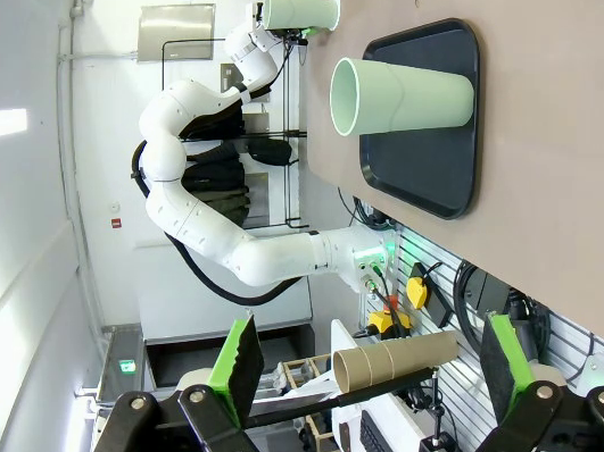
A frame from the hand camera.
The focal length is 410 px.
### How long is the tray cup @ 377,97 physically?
roughly 17.3cm

